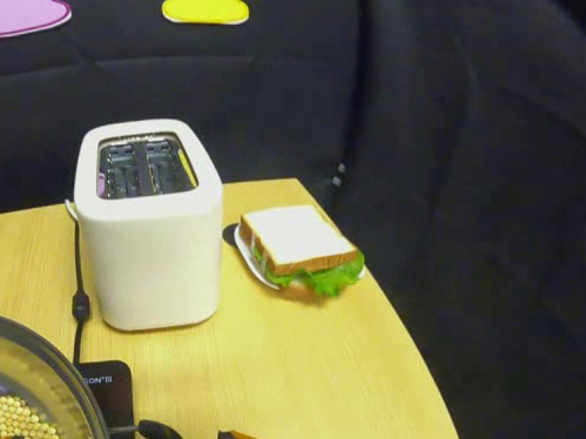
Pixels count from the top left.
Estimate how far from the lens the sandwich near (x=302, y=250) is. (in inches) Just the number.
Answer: 16.1
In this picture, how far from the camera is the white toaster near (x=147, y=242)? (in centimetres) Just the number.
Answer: 27.7
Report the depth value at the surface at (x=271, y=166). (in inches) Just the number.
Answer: 33.2
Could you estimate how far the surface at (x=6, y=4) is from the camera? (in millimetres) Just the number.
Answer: 395
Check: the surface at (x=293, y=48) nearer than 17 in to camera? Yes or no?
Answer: No.
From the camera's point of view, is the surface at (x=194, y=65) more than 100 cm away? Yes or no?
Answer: No.
